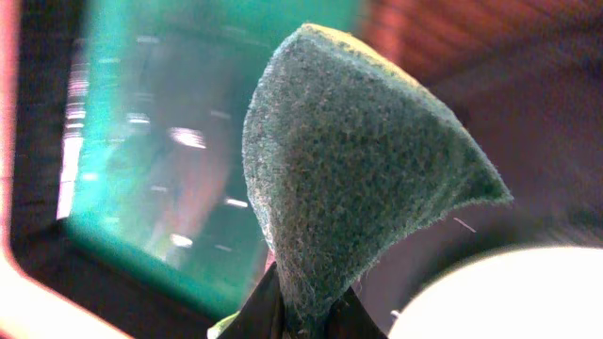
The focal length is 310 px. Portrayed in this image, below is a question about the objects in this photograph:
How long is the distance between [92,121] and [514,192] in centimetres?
27.6

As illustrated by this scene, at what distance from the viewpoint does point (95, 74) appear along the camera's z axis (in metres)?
0.21

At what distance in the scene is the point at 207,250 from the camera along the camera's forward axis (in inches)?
8.83

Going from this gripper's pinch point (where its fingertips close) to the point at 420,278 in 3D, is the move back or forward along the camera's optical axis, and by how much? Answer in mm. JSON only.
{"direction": "forward", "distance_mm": 95}

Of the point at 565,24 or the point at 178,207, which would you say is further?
the point at 178,207

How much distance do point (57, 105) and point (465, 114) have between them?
0.26 m

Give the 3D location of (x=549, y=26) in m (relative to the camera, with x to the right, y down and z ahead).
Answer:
(0.114, -0.067, 0.141)

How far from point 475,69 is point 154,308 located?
27.4 cm

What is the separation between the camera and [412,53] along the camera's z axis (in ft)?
0.53

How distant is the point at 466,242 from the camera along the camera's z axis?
0.582ft

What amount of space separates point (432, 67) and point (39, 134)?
258 millimetres

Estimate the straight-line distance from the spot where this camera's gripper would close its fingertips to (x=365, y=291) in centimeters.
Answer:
12.4

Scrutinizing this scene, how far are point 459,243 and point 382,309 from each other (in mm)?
67

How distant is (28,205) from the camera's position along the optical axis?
0.736 feet

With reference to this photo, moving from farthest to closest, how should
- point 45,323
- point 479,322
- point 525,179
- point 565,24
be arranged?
point 45,323 > point 479,322 > point 525,179 > point 565,24

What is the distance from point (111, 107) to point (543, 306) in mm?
300

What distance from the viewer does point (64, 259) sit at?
0.25m

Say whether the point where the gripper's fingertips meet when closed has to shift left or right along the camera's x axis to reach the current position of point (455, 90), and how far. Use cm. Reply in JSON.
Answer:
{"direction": "right", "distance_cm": 7.8}

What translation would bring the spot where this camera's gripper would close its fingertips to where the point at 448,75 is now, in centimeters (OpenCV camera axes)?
(7.5, -8.2, 6.2)

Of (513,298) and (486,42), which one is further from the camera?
(513,298)

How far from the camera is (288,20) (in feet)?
0.56

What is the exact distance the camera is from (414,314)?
0.650 feet

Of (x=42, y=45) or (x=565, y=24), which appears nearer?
(x=565, y=24)

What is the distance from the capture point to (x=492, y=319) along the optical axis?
0.18m

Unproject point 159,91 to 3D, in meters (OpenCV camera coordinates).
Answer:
(-0.096, -0.051, 0.201)

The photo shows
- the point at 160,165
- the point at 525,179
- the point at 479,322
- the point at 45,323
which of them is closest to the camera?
the point at 525,179

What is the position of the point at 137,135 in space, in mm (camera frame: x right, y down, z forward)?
(-118, -24, 214)
